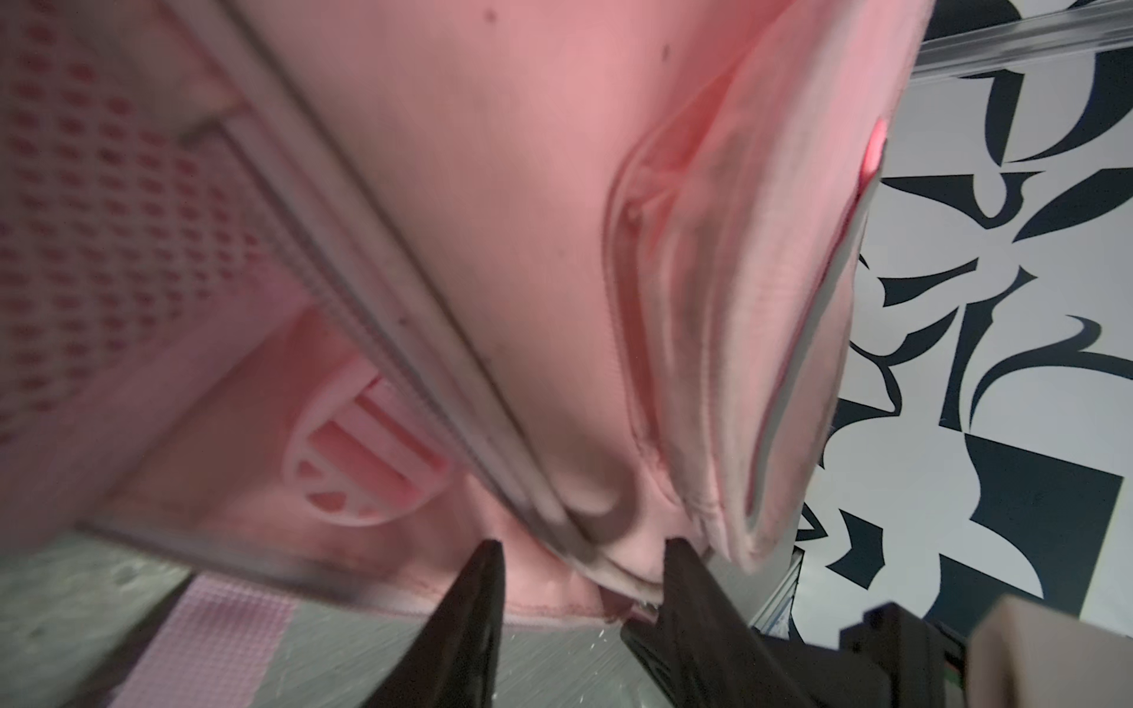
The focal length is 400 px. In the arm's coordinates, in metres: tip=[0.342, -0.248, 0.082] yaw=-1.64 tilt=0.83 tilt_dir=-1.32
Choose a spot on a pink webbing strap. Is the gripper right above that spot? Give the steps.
Pink webbing strap: pixel (206, 659)
Where the gripper would land: (440, 467)
Error right in the picture: about -0.063 m
Error up in the picture: about -0.026 m
Picture right, in the arm's axes = (cos(yaw), sin(yaw)) = (cos(-1.64), sin(-1.64)) = (-0.069, -0.998)
Picture up, in the arm's axes = (-sin(yaw), cos(yaw)) = (0.998, -0.069)
Move = error right * picture right + error up * picture up = -0.063 * (-0.069, -0.998) + (-0.026) * (0.998, -0.069) = (-0.022, 0.065) m
Goal = tip + move = (0.342, -0.248) + (-0.022, 0.065) = (0.320, -0.183) m
Length of the move = sqrt((-0.022)^2 + 0.065^2) = 0.069 m
Lined up (within 0.02 m)? 0.069 >= 0.02, so no
